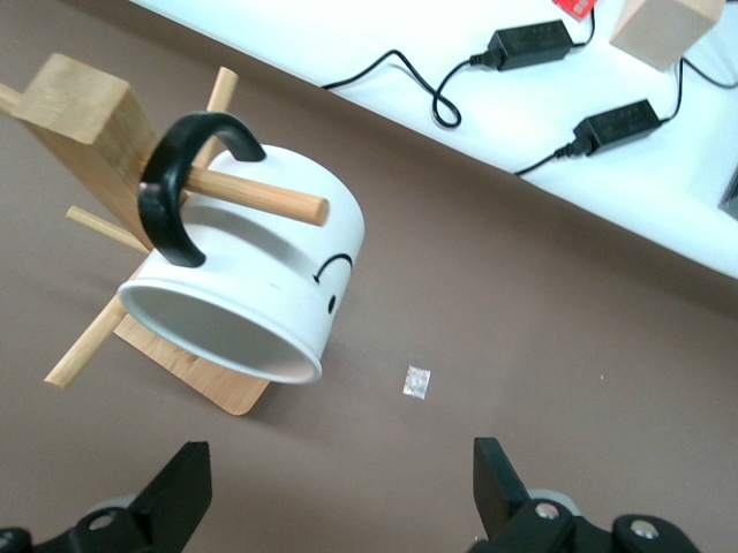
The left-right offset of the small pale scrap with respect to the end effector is 5.6 centimetres right.
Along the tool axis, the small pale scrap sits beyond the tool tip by 30.2 centimetres.
